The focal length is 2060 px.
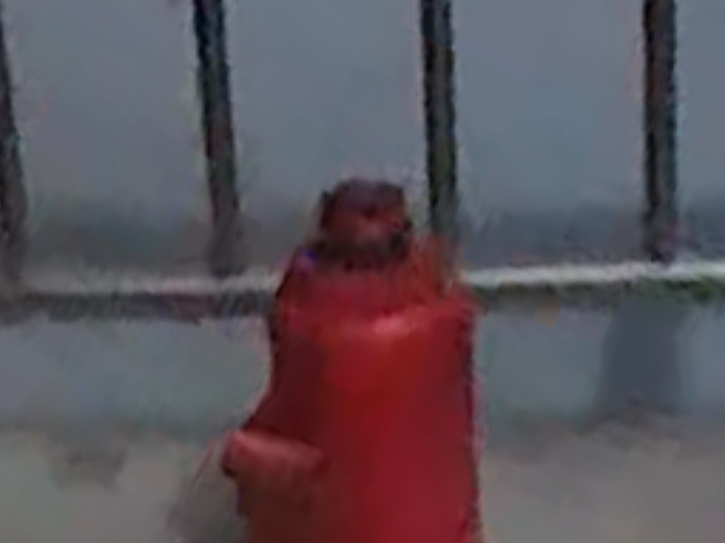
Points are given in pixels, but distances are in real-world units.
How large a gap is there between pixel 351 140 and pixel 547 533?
28.1 cm

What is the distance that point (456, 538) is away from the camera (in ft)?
3.45

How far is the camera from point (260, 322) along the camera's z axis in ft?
3.67

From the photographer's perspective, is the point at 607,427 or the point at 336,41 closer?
the point at 336,41

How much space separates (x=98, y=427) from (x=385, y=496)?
20.0cm

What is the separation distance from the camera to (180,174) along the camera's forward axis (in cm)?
124.9

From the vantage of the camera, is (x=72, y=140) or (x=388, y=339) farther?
(x=72, y=140)

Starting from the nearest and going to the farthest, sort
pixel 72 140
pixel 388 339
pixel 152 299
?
pixel 388 339 → pixel 152 299 → pixel 72 140

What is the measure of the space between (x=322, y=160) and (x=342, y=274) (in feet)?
0.28

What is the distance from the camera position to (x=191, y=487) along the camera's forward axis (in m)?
1.12

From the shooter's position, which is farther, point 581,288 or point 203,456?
point 581,288

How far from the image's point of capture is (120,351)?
116.5cm

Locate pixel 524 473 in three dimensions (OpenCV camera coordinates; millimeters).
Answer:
(101, 126, 1287)

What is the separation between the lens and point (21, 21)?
1.42 metres

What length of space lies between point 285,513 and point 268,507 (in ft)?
0.04

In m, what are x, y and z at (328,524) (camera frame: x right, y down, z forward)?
(-0.018, 0.133, 1.076)

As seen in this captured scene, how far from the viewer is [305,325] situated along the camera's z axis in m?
1.10

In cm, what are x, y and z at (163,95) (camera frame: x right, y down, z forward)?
(-12.4, -11.0, 128.6)

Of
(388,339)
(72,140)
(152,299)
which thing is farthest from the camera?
(72,140)

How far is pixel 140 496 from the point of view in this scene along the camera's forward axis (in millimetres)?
1153

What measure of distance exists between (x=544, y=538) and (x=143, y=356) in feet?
0.89

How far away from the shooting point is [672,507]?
4.015 feet

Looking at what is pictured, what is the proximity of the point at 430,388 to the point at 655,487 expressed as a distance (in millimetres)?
254
